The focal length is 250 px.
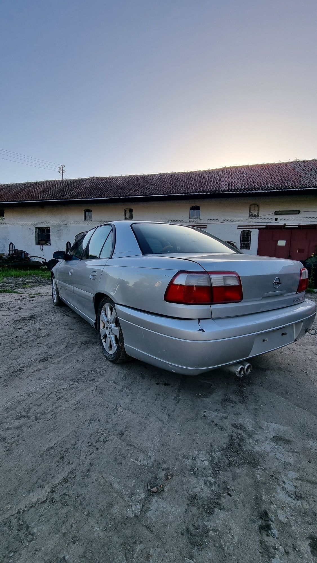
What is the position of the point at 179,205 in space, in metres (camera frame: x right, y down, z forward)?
(1.28, -4.75, 15.41)

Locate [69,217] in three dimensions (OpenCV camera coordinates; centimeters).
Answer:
(-622, -447, 1734)

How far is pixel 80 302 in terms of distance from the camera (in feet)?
10.7

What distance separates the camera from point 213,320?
1.64 meters

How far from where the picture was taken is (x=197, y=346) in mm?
1562

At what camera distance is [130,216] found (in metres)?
16.4

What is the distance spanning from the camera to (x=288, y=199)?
1368cm

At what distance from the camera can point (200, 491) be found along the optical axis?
4.07 feet

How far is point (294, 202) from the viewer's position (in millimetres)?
13562

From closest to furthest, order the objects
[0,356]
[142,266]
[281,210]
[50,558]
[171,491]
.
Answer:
[50,558], [171,491], [142,266], [0,356], [281,210]

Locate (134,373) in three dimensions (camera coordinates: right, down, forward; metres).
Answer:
(-0.23, 0.87, 2.35)

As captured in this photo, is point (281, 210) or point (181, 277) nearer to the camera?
point (181, 277)

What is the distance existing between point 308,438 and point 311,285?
370 inches

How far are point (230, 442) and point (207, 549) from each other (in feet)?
1.99

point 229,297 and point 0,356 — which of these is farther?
point 0,356

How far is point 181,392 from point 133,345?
56 centimetres

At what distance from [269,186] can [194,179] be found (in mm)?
5071

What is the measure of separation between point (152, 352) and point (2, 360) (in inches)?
71.7

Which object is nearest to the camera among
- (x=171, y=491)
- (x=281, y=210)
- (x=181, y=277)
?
(x=171, y=491)

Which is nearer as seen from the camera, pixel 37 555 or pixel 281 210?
pixel 37 555

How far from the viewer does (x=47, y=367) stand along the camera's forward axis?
248 centimetres

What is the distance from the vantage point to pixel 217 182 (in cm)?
1521

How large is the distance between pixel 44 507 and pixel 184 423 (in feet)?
2.94
